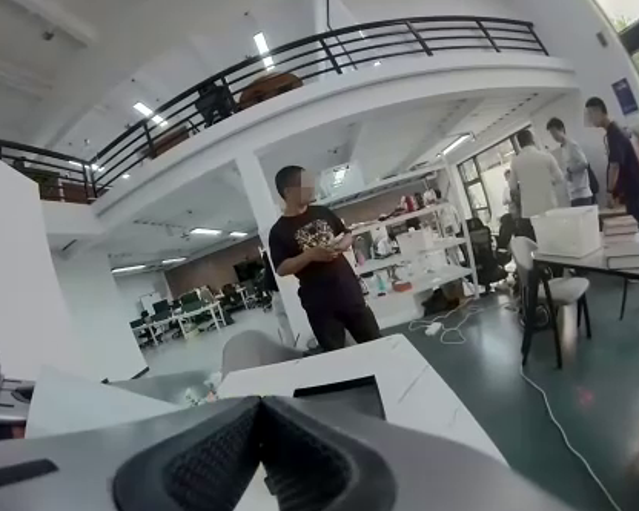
Tell me the distance between the camera and the spot at column 315, row 264. Measure in cm. Answer in a sentence. -> Looking through the camera, the spot at column 315, row 264 is about 136 cm away.
what depth is the spot at column 220, row 244 at
Measure in cm. Answer in a sentence. -> Along the camera's viewing axis, the spot at column 220, row 244 is 552 cm out.
What depth would a depth sensor at the camera report for the spot at column 420, row 333 (cm)? Answer in a sentence. -> The camera sees the spot at column 420, row 333 at a depth of 233 cm.
